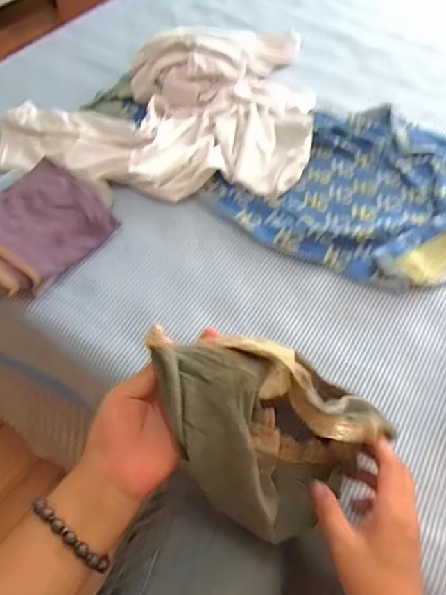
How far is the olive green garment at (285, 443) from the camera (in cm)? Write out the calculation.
Endpoints: (147, 331), (353, 473)
Physical size: about 21.0 cm
Size in pixels = sqrt((353 - 147)^2 + (473 - 331)^2) = 250 px
Focal length: about 490 px
Depth = focal length * physical size / size in pixels = 490 * 21.0 / 250 = 41.2 cm
